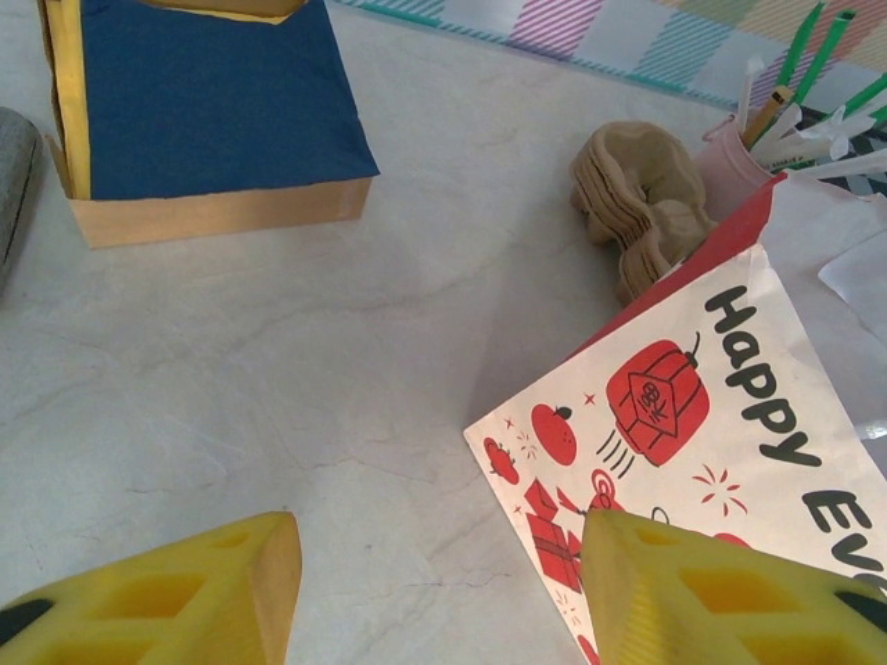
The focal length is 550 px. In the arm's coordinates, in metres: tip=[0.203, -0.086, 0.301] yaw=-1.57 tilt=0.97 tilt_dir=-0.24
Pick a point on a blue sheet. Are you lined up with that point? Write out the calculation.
Blue sheet: at (208, 104)
Spot straight below the gripper: (287, 593)
Error right in the picture ≈ -0.104 m
Error up in the picture ≈ 0.345 m
Picture right, in the arm's axes = (cos(yaw), sin(yaw)) = (cos(-1.57), sin(-1.57)) = (0.001, -1.000)
Picture up, in the arm's axes = (-sin(yaw), cos(yaw)) = (1.000, 0.001)
Move = error right × picture right + error up × picture up = -0.104 × (0.001, -1.000) + 0.345 × (1.000, 0.001) = (0.345, 0.104) m
Target = tip + move = (0.203, -0.086) + (0.345, 0.104) = (0.548, 0.018) m
Length of the move = √(0.345² + 0.104²) = 0.360 m
Lined up (within 0.02 m)? 0.360 ≥ 0.02, so no
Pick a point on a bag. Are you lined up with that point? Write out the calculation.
Bag: at (697, 419)
Spot straight below the gripper: (287, 593)
Error right in the picture ≈ 0.134 m
Error up in the picture ≈ 0.057 m
Picture right, in the arm's axes = (cos(yaw), sin(yaw)) = (cos(-1.57), sin(-1.57)) = (0.001, -1.000)
Picture up, in the arm's axes = (-sin(yaw), cos(yaw)) = (1.000, 0.001)
Move = error right × picture right + error up × picture up = 0.134 × (0.001, -1.000) + 0.057 × (1.000, 0.001) = (0.057, -0.134) m
Target = tip + move = (0.203, -0.086) + (0.057, -0.134) = (0.260, -0.220) m
Length of the move = √(0.057² + (-0.134)²) = 0.146 m
Lined up (within 0.02 m)? 0.146 ≥ 0.02, so no
